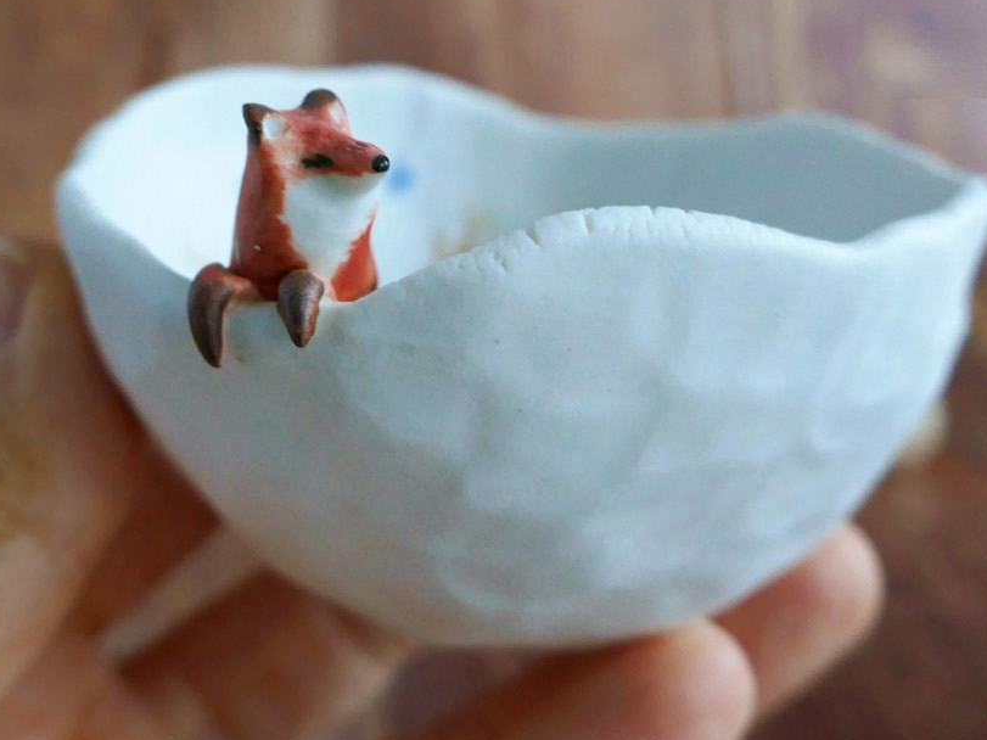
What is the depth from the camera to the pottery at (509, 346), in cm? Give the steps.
Edges: (54, 220), (970, 324)
True size across the line of sight ~ 9.5 cm
Size in the image = sqrt((970 - 54)**2 + (324 - 220)**2) = 922 px
Focal length ~ 1200 px
Distance = focal length * true size / size in the image = 1200 * 9.5 / 922 = 12.4 cm
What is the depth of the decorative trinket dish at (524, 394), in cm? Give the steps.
Edges: (57, 224), (969, 327)
True size across the line of sight ~ 9.5 cm
Size in the image = sqrt((969 - 57)**2 + (327 - 224)**2) = 918 px
Distance = focal length * true size / size in the image = 1200 * 9.5 / 918 = 12.4 cm
